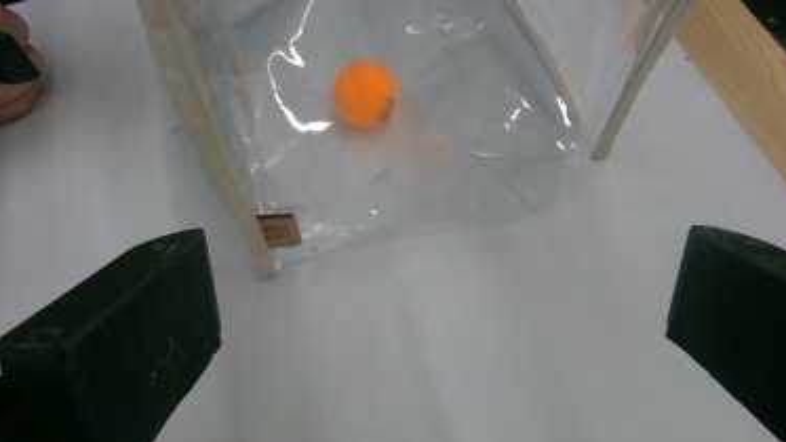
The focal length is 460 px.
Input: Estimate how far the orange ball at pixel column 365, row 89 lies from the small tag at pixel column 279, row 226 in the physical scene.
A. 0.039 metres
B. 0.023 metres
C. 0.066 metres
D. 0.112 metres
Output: D
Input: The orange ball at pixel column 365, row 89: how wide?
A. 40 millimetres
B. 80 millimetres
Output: A
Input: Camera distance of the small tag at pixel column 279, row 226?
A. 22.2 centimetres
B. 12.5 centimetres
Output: A
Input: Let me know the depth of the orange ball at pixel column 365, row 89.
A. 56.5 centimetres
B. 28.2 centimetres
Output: B
